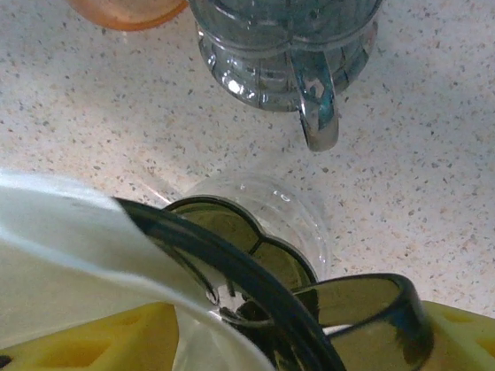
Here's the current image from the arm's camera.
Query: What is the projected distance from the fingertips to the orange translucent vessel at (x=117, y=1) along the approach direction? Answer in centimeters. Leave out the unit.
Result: 19.4
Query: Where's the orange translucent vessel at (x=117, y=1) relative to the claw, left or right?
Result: left
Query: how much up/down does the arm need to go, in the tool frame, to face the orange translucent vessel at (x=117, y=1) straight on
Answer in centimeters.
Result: up 8.4
